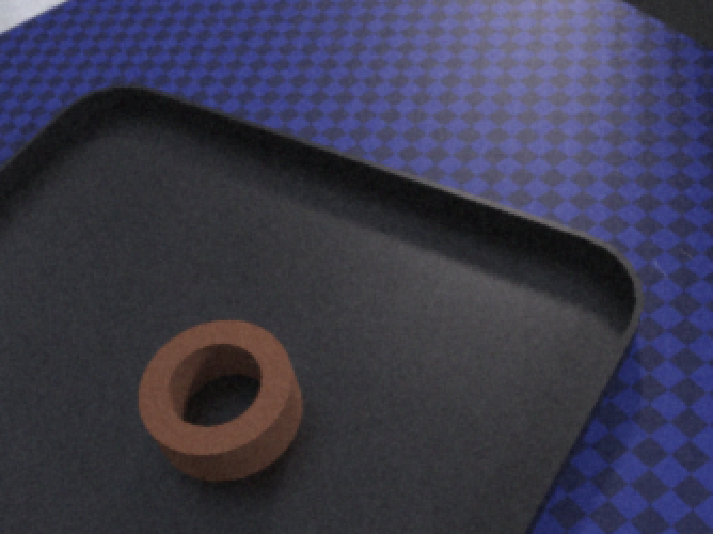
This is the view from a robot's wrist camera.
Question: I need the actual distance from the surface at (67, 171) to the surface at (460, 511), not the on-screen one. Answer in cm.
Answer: 23.6 centimeters.

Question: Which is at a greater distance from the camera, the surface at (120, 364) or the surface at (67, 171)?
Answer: The surface at (67, 171).

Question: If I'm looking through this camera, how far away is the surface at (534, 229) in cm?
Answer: 30.7 centimeters.

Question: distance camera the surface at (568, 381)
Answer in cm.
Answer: 27.3 centimeters.

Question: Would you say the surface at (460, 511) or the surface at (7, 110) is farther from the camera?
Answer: The surface at (7, 110).

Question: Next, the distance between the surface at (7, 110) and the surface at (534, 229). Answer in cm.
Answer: 26.9 centimeters.

